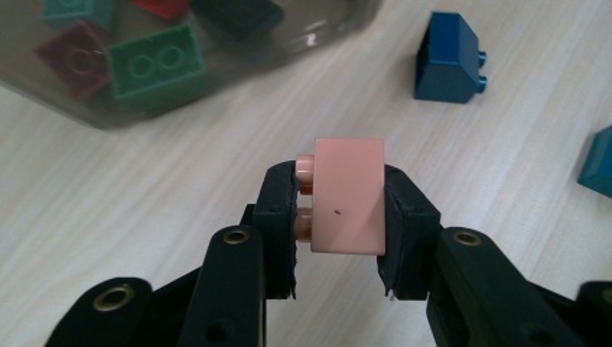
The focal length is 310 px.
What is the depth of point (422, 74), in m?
0.161
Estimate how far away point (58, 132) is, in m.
0.190
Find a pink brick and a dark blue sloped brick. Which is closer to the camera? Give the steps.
Pink brick: pixel (348, 195), depth ≈ 9.3 cm
Dark blue sloped brick: pixel (449, 61), depth ≈ 14.7 cm
Comparison: 9.3 < 14.7
Answer: pink brick
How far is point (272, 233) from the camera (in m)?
0.077
